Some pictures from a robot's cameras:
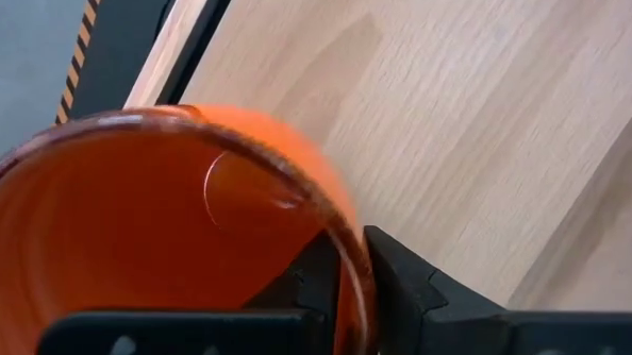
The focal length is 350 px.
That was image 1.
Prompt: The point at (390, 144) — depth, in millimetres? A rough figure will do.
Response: 169

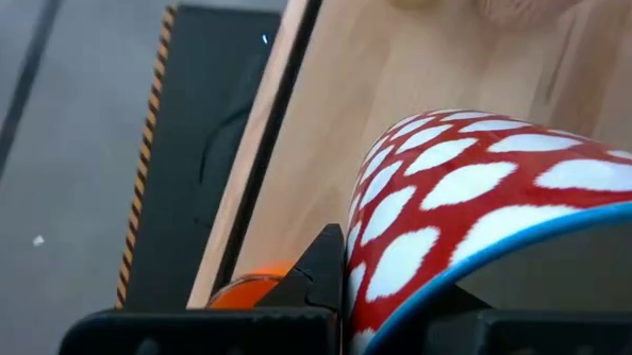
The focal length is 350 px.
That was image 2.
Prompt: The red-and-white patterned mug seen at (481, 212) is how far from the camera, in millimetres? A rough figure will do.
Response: 60

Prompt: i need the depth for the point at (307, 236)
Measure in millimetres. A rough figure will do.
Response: 300

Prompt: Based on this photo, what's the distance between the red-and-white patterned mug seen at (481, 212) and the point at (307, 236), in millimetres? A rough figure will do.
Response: 248

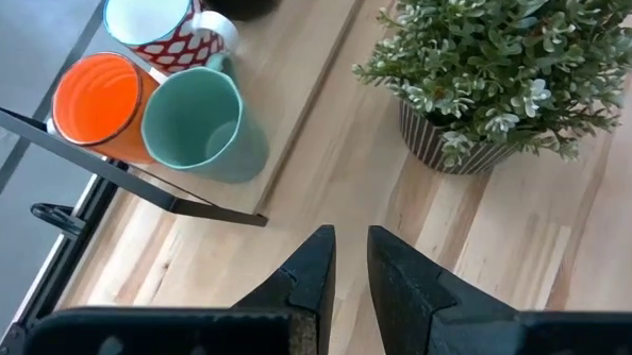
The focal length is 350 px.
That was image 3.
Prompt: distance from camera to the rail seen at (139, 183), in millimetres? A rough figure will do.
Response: 229

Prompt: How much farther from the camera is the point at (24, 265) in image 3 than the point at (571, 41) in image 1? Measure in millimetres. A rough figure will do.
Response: 1255

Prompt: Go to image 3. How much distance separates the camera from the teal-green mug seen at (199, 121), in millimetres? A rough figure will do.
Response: 342

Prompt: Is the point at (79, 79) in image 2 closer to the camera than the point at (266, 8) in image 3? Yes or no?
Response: no

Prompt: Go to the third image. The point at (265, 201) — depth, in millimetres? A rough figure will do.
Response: 402

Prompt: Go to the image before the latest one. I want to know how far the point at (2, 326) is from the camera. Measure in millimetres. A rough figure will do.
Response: 1300

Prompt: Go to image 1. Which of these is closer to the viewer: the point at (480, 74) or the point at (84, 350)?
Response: point at (84, 350)

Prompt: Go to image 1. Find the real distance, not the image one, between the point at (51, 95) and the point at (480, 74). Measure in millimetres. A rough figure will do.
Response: 1236

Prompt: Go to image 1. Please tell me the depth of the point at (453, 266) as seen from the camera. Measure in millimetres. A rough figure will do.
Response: 174

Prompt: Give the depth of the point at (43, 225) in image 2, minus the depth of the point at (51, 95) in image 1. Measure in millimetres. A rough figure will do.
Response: 277

